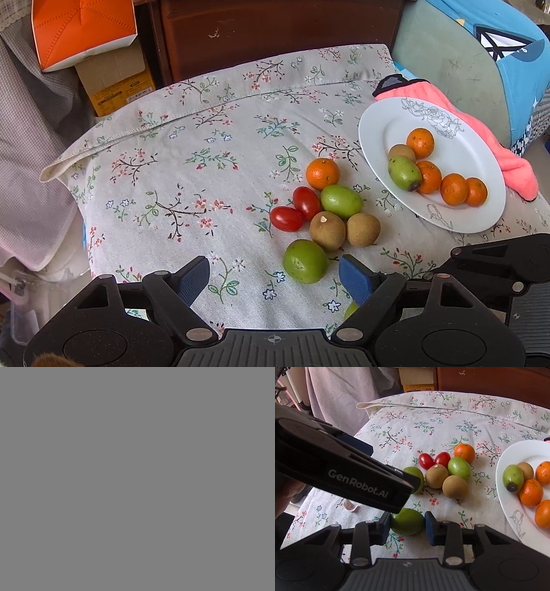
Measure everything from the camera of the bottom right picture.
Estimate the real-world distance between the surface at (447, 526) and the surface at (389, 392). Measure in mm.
565 millimetres
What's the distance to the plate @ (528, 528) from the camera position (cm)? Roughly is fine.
13 centimetres
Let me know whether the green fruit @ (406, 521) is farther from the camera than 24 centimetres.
No
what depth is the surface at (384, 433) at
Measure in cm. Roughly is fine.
29 centimetres
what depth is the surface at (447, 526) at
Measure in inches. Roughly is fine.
4 inches
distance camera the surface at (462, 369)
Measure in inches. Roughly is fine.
12 inches
